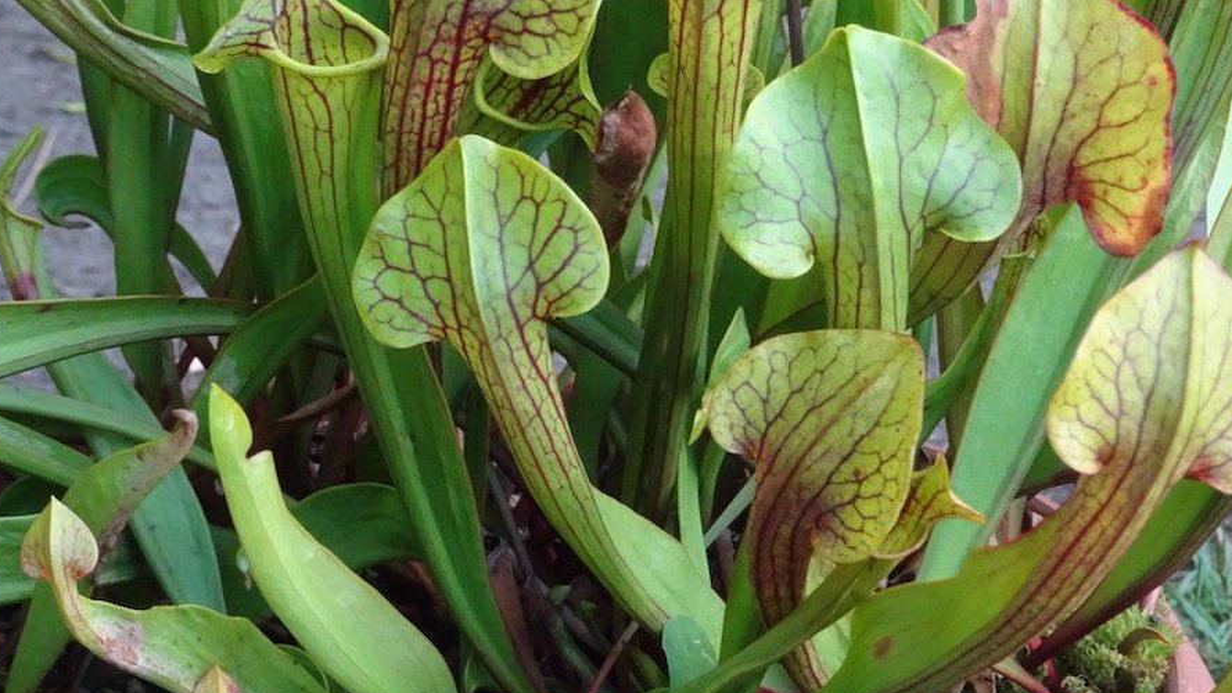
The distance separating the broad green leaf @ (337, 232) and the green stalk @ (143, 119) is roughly 18.2 centimeters.
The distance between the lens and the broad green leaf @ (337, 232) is 76.9 centimeters.
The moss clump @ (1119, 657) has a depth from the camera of 93.5 centimeters.
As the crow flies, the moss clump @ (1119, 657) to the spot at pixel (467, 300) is 34.6 centimeters.
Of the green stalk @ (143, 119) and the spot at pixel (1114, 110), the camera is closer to the spot at pixel (1114, 110).
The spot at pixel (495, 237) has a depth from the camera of 71.2 centimeters.
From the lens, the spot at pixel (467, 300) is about 72.0 centimeters away.
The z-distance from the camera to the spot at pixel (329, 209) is 76.6 centimeters.
